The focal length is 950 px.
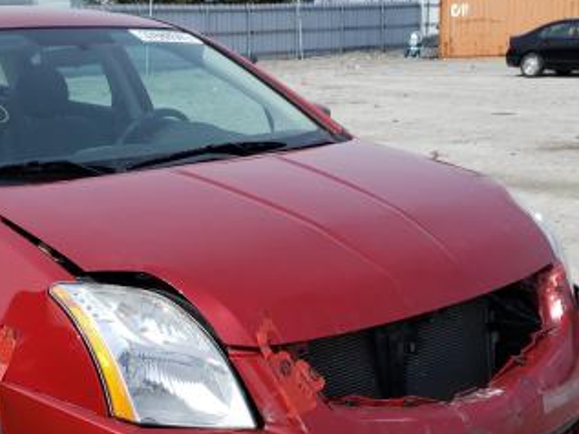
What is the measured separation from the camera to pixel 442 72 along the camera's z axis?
29.1 meters

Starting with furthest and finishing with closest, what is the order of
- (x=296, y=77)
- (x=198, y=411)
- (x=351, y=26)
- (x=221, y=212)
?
1. (x=351, y=26)
2. (x=296, y=77)
3. (x=221, y=212)
4. (x=198, y=411)

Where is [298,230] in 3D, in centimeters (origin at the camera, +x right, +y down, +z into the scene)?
(2, 4, 248)

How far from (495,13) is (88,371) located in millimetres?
35631

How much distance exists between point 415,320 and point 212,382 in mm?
556

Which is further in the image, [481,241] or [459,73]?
[459,73]

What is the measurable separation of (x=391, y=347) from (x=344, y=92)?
65.4ft

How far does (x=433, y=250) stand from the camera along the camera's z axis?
249cm

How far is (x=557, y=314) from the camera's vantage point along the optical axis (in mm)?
2742

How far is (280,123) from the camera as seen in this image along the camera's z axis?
11.9ft

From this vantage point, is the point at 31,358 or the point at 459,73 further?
the point at 459,73

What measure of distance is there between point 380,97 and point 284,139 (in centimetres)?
1707

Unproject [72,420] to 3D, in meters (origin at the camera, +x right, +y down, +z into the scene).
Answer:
(-0.49, 0.46, 2.11)

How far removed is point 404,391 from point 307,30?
122ft

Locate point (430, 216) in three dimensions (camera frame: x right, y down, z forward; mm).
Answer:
(387, -2, 2672)

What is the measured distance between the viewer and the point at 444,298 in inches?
94.0

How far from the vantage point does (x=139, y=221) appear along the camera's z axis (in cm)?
246

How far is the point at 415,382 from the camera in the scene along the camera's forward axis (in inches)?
93.1

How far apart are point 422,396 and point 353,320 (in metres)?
0.30

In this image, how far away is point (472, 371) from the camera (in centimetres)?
250

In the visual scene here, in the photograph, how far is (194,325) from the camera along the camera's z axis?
84.9 inches

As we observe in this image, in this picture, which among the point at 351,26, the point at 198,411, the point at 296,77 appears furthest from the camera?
the point at 351,26

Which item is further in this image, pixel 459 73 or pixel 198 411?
pixel 459 73
